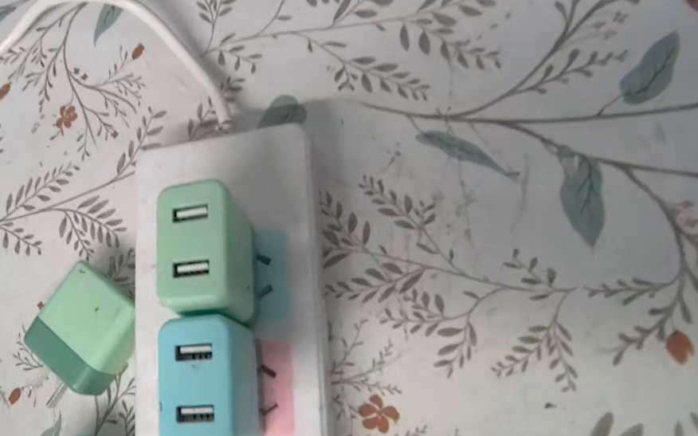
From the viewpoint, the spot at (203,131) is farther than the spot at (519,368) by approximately 37 millimetres.
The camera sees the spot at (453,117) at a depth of 260 millimetres.
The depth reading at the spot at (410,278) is 240 millimetres.
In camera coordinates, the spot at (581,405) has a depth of 224 millimetres.
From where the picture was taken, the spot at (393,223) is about 248 millimetres away.
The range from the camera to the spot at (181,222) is 171 millimetres.
